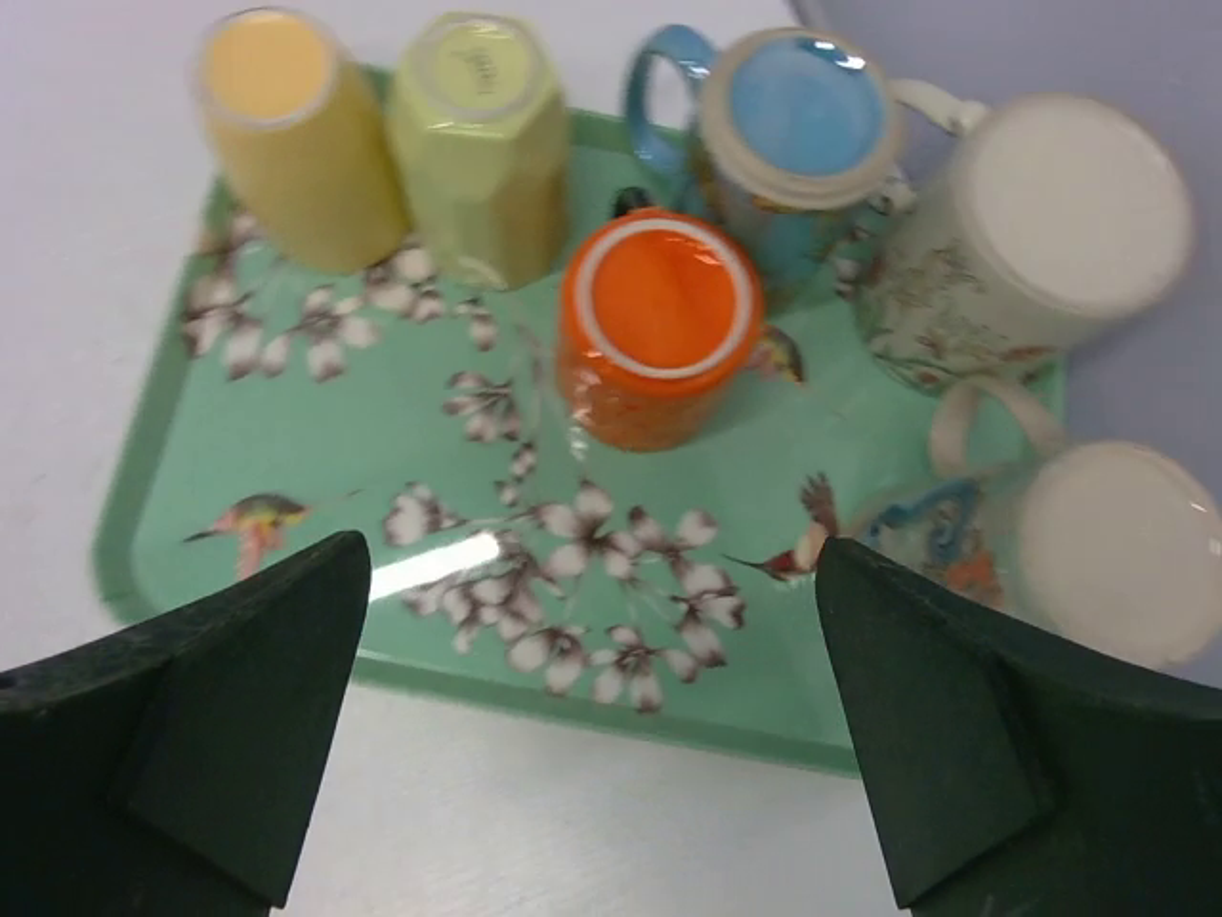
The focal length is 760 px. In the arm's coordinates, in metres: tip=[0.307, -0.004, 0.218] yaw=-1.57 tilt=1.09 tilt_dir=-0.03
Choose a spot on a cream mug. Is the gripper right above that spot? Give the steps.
Cream mug: pixel (1051, 230)
Spot straight below the gripper: (573, 595)
Gap right in the picture: about 0.186 m
Gap up in the picture: about 0.138 m
Picture right, in the arm's axes = (cos(yaw), sin(yaw)) = (cos(-1.57), sin(-1.57)) = (0.001, -1.000)
Picture up, in the arm's axes = (-sin(yaw), cos(yaw)) = (1.000, 0.001)
Move = gap right * picture right + gap up * picture up = 0.186 * (0.001, -1.000) + 0.138 * (1.000, 0.001) = (0.138, -0.186) m
Target = tip + move = (0.307, -0.004) + (0.138, -0.186) = (0.445, -0.190) m
Distance to move = sqrt(0.138^2 + (-0.186)^2) = 0.232 m
Lined up (within 0.02 m)? 0.232 >= 0.02, so no
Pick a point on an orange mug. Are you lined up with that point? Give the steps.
Orange mug: pixel (659, 295)
Spot straight below the gripper: (573, 595)
Gap right in the picture: about 0.033 m
Gap up in the picture: about 0.116 m
Picture right, in the arm's axes = (cos(yaw), sin(yaw)) = (cos(-1.57), sin(-1.57)) = (0.001, -1.000)
Picture up, in the arm's axes = (-sin(yaw), cos(yaw)) = (1.000, 0.001)
Move = gap right * picture right + gap up * picture up = 0.033 * (0.001, -1.000) + 0.116 * (1.000, 0.001) = (0.116, -0.033) m
Target = tip + move = (0.307, -0.004) + (0.116, -0.033) = (0.423, -0.037) m
Distance to move = sqrt(0.116^2 + (-0.033)^2) = 0.121 m
Lined up (within 0.02 m)? 0.121 >= 0.02, so no
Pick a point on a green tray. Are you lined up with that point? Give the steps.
Green tray: pixel (371, 402)
Spot straight below the gripper: (573, 595)
Gap right in the picture: about -0.100 m
Gap up in the picture: about 0.094 m
Picture right, in the arm's axes = (cos(yaw), sin(yaw)) = (cos(-1.57), sin(-1.57)) = (0.001, -1.000)
Picture up, in the arm's axes = (-sin(yaw), cos(yaw)) = (1.000, 0.001)
Move = gap right * picture right + gap up * picture up = -0.100 * (0.001, -1.000) + 0.094 * (1.000, 0.001) = (0.094, 0.100) m
Target = tip + move = (0.307, -0.004) + (0.094, 0.100) = (0.401, 0.096) m
Distance to move = sqrt(0.094^2 + 0.100^2) = 0.137 m
Lined up (within 0.02 m)? 0.137 >= 0.02, so no
